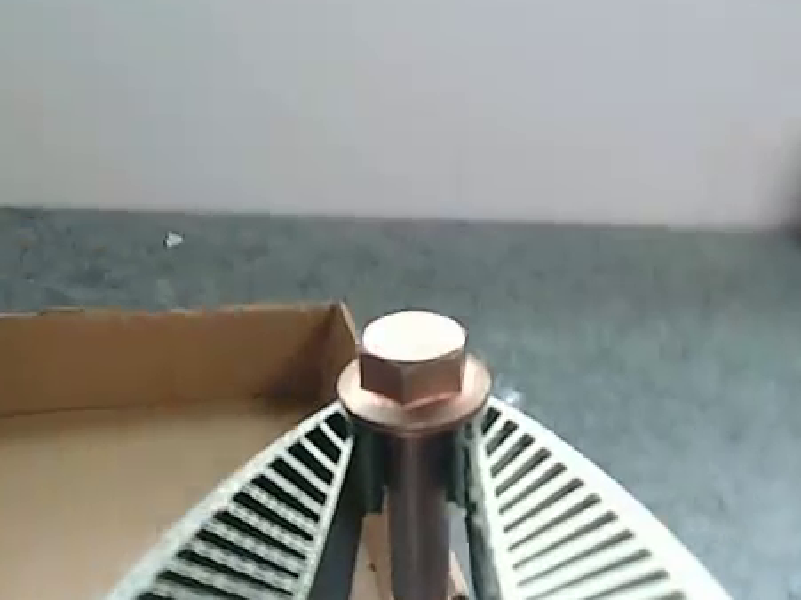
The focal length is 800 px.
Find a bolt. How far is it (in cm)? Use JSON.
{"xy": [411, 377], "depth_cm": 11.0}
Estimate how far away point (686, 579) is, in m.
0.085
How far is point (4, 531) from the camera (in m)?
0.284
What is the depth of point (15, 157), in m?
0.429
